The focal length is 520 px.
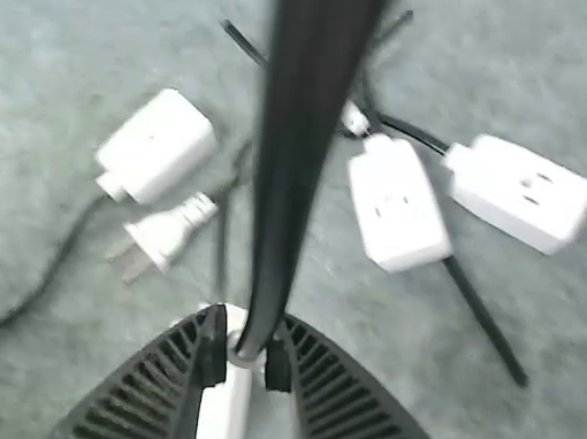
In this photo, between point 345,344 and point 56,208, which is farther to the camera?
point 56,208

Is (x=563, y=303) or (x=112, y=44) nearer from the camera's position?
(x=563, y=303)

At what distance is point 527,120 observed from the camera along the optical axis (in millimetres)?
249

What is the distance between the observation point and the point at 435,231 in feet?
0.680

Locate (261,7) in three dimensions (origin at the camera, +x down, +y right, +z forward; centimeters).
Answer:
(-11.5, -1.7, 28.6)

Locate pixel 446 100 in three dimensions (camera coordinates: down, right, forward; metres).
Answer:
(-0.057, 0.074, 0.256)

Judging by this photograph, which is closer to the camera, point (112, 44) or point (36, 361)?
point (36, 361)

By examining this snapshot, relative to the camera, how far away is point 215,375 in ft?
0.394

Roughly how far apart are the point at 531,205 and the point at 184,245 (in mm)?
150

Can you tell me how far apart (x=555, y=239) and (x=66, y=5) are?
28.0 cm

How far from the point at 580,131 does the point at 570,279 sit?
0.072 metres

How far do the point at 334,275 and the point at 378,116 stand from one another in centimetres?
8.0

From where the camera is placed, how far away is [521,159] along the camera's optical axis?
0.220m

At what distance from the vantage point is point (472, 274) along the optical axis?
0.224 m

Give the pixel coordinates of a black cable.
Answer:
(299, 124)

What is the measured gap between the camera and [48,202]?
0.829 ft

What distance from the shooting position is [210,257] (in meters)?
0.236

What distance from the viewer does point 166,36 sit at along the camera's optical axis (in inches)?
11.14
